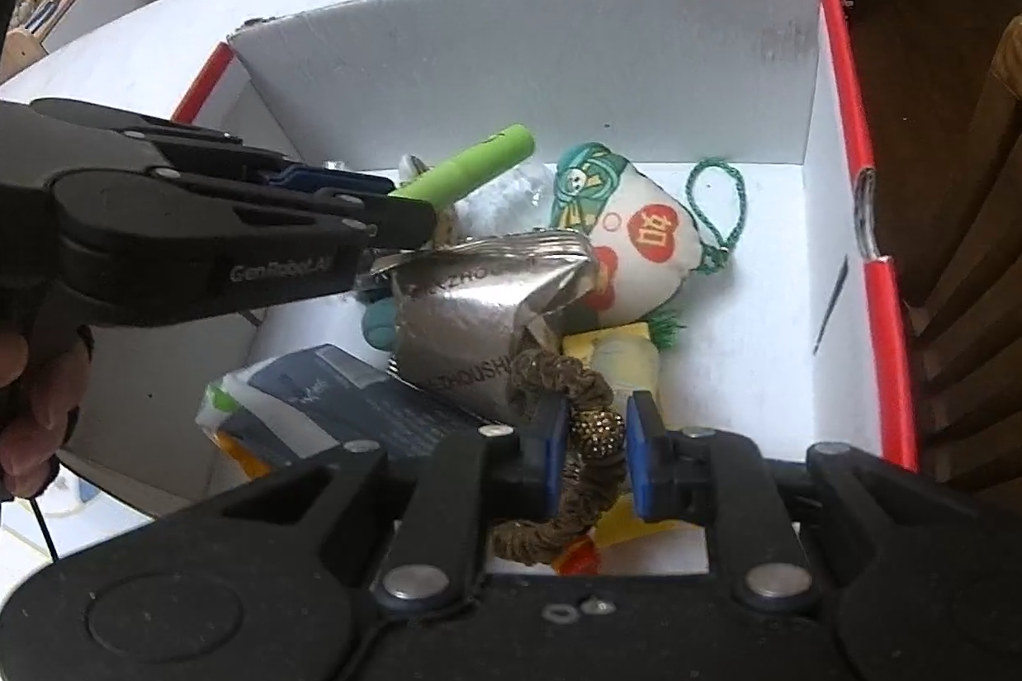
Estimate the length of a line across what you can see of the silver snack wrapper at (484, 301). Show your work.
Real size ≈ 6.3 cm
Edges: (408, 258), (558, 344)
Size in the image = √((558 - 408)² + (344 - 258)²) = 173 px
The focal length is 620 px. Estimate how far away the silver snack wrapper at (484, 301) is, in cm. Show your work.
Depth = focal length × real size / size in the image = 620 × 6.3 / 173 = 22.6 cm
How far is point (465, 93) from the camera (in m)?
0.276
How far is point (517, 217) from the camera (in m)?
0.276
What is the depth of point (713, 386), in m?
0.238
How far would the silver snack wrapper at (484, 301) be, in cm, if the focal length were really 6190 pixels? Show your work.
Depth = focal length × real size / size in the image = 6190 × 6.3 / 173 = 225.4 cm
